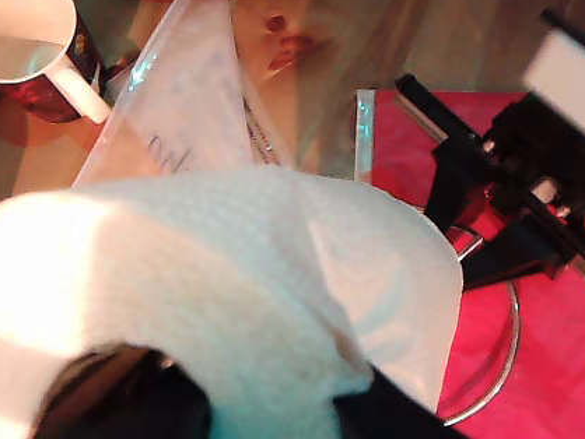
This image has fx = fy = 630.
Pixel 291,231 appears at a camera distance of 10 centimetres.
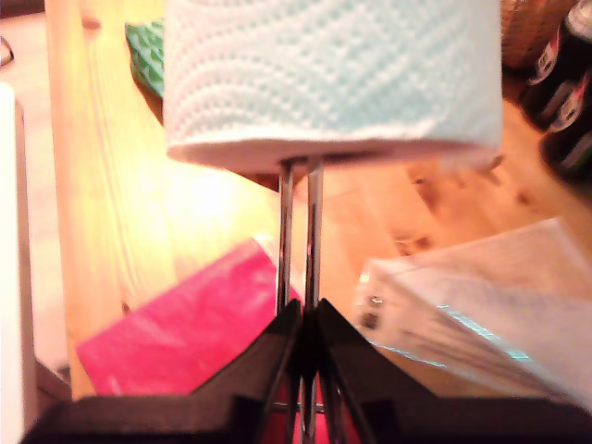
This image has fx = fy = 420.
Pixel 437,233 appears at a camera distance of 38 centimetres.
